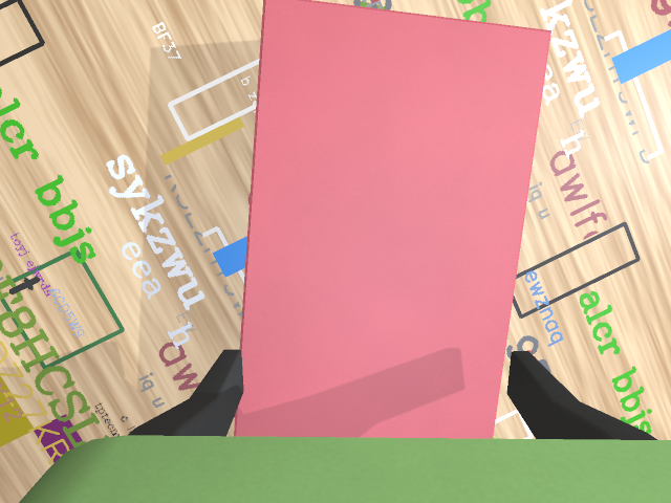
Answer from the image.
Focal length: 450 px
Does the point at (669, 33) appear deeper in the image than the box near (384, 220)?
Yep.
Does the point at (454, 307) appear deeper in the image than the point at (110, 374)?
Nope.
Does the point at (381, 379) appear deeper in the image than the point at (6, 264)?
Nope.
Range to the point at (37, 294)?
0.173 m.
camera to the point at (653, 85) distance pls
0.179 m.
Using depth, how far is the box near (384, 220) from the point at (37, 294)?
0.136 m.
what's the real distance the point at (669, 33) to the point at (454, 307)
0.142 m.
